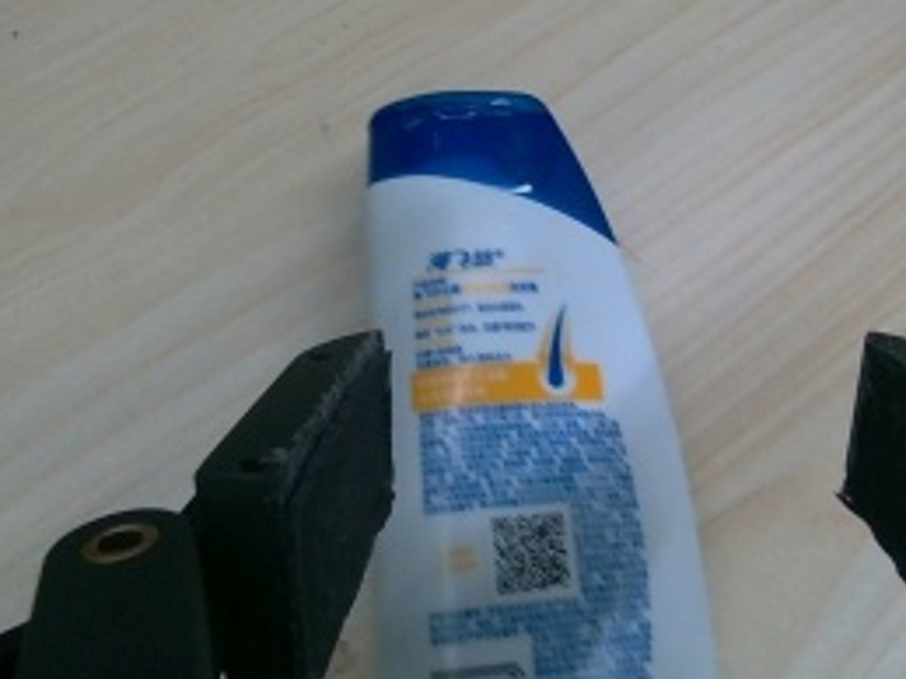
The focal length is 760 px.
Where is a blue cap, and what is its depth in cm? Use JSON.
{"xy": [470, 134], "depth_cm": 15.7}
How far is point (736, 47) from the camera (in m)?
0.215
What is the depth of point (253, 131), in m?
0.196
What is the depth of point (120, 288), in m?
0.177
